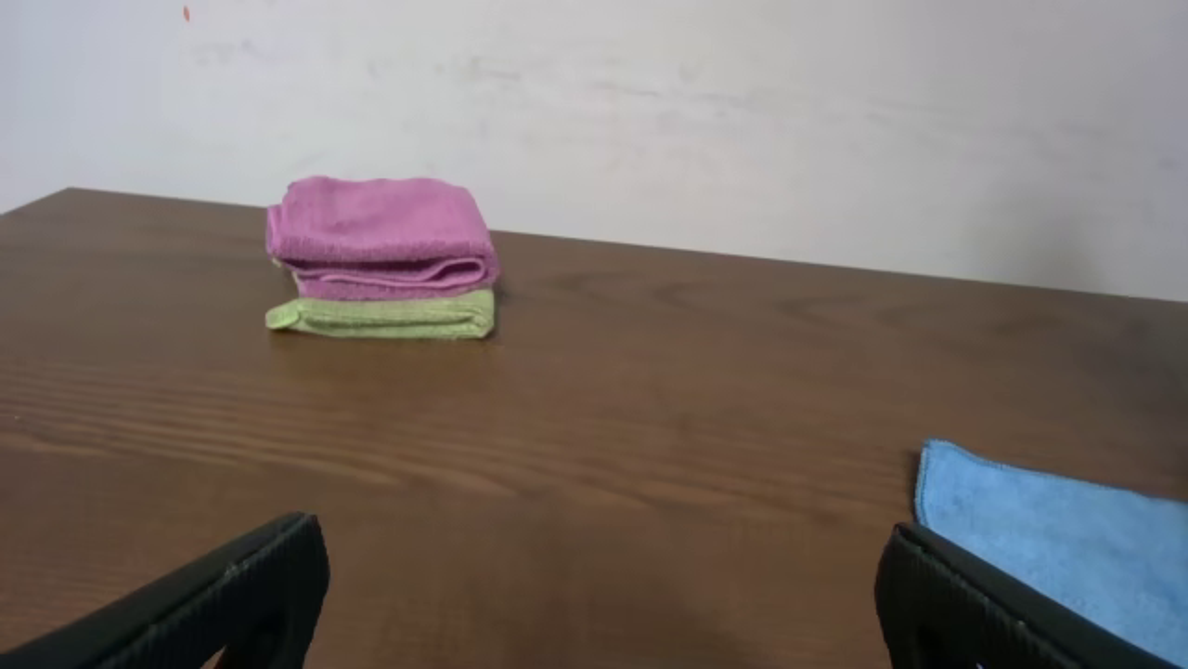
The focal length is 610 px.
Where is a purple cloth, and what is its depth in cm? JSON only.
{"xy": [381, 238], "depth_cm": 43.1}
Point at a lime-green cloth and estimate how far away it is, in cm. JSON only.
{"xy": [448, 316], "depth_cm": 43.9}
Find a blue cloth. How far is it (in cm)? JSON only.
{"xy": [1083, 537], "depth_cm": 33.5}
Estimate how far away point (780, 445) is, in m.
0.381
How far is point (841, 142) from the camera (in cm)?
58.7
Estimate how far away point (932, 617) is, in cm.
8.1
